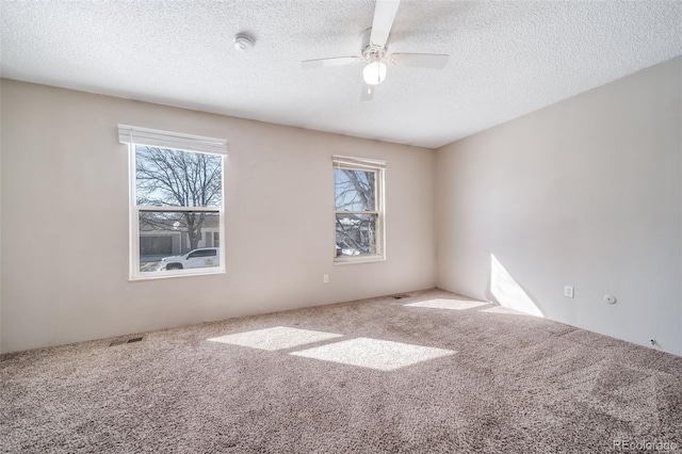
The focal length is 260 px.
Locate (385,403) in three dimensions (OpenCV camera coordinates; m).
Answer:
(0.27, 1.09, 1.63)

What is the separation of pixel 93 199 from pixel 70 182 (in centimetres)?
22

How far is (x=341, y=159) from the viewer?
3.80 meters

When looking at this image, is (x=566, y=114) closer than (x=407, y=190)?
Yes

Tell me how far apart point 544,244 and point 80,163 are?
497 cm

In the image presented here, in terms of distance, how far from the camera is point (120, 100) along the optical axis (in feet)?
8.86

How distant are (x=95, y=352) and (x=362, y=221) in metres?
3.32

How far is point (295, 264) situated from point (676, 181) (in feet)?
12.2

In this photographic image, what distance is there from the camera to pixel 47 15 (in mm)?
1671

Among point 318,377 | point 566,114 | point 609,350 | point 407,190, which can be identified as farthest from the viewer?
point 407,190

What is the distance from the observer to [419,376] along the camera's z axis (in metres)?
1.92

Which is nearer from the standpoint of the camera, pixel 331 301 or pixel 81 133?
pixel 81 133

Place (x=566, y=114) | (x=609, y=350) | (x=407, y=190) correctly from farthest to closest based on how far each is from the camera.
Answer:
(x=407, y=190) > (x=566, y=114) > (x=609, y=350)

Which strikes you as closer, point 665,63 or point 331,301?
point 665,63

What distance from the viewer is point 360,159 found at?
394 centimetres

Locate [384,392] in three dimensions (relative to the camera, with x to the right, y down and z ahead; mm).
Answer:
(285, 1092, 1740)

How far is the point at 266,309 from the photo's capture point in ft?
11.0

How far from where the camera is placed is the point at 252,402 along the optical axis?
1.66m

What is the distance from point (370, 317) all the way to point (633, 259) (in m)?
2.55

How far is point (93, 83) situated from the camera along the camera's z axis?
2.43 metres

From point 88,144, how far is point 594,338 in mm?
5227

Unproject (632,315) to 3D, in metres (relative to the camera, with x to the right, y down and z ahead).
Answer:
(2.65, 0.81, 2.40)

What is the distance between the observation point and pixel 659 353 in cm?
219
